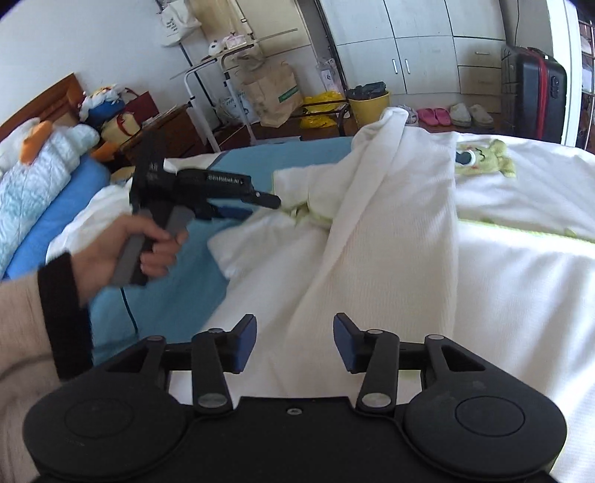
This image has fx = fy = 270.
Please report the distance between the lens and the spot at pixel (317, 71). 1.51 meters.
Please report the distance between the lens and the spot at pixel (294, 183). 0.37 meters.
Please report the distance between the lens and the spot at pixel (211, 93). 1.70 meters.
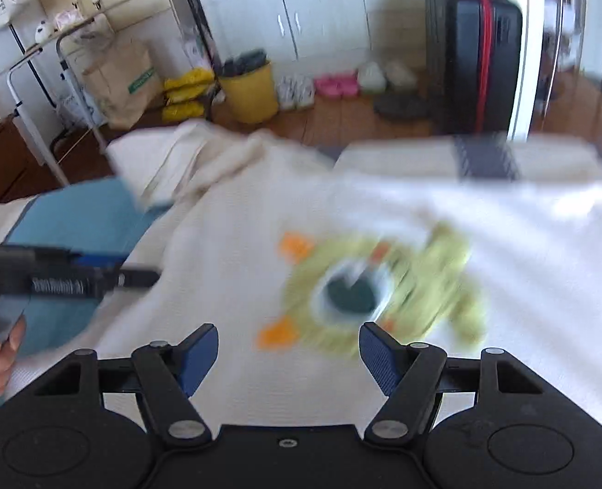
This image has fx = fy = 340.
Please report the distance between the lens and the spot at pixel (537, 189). 0.25 meters.
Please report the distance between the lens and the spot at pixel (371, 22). 1.33 meters.
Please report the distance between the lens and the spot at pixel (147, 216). 0.35 meters.
